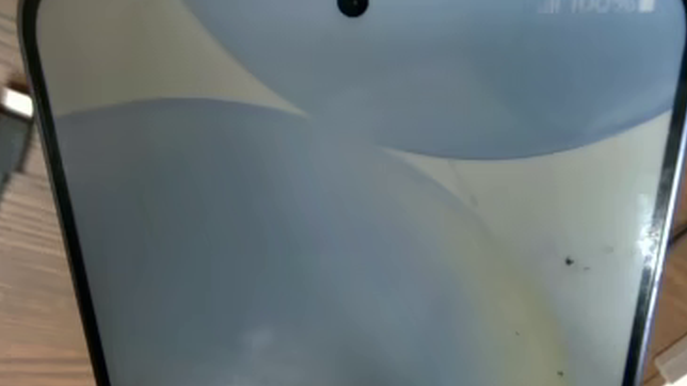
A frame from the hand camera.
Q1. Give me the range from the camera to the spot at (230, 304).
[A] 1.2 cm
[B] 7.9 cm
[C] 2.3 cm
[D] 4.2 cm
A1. B

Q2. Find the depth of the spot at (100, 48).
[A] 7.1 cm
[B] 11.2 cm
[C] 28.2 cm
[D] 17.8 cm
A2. A

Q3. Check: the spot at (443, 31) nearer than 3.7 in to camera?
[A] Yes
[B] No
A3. A

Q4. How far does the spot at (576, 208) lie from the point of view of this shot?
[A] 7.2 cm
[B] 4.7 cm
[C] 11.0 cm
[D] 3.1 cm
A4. A

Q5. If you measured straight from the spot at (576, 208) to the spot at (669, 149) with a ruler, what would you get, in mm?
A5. 12 mm

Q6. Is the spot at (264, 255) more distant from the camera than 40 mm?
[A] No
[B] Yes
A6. B

